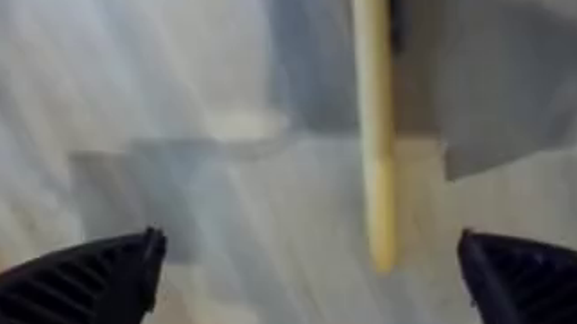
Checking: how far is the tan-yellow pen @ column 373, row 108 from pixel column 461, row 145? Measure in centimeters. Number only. 3.5
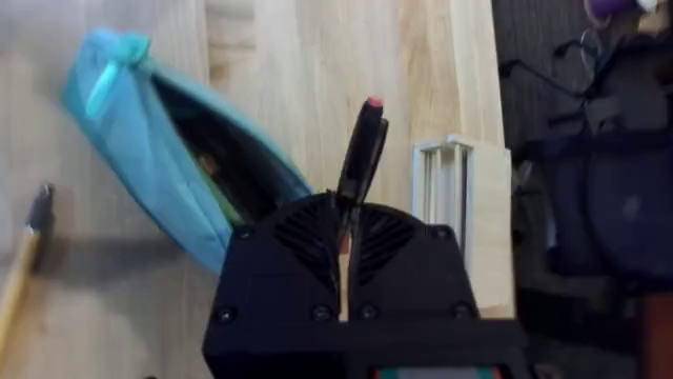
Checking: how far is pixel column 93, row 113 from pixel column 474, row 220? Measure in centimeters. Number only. 37.3
